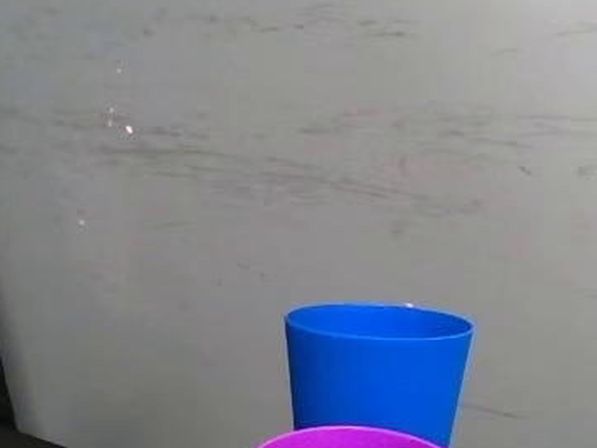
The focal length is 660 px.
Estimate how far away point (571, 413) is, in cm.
56.7
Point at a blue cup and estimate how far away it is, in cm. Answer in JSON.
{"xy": [376, 365], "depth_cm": 21.4}
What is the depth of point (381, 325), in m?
0.265
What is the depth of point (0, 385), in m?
0.850
